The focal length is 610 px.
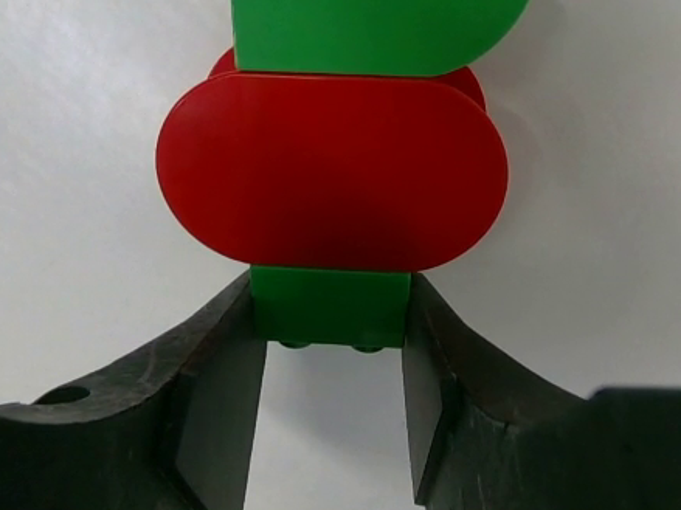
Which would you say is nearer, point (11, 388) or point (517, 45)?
point (517, 45)

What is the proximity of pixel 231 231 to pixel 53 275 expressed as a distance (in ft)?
0.244

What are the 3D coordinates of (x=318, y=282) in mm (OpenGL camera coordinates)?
(-4, -5, -125)

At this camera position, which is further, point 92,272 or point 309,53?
point 92,272

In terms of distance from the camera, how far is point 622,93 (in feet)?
0.419

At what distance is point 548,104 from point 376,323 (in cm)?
6.1

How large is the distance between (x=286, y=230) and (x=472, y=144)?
37 mm

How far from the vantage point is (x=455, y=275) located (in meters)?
0.154

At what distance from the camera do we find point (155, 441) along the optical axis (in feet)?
0.233

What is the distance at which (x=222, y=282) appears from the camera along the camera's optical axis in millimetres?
161

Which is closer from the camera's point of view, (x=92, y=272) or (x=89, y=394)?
(x=89, y=394)

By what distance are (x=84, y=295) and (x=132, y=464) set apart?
114 mm

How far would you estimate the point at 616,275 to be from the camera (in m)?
0.151

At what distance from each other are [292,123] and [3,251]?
10.2cm

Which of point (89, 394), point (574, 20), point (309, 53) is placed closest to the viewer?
point (89, 394)

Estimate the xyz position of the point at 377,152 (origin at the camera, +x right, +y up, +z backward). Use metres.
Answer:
(0.006, 0.018, -0.104)

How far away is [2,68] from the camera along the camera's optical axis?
136mm

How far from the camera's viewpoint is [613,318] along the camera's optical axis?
15.7 centimetres

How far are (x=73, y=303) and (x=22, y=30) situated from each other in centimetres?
7.2

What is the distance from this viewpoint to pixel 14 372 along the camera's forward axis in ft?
0.601

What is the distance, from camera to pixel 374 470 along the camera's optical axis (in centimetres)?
19.2

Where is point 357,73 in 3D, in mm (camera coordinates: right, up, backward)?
(3, 30, -98)

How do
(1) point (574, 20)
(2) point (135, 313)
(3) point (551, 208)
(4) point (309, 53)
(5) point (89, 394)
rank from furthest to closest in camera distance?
1. (2) point (135, 313)
2. (3) point (551, 208)
3. (1) point (574, 20)
4. (4) point (309, 53)
5. (5) point (89, 394)
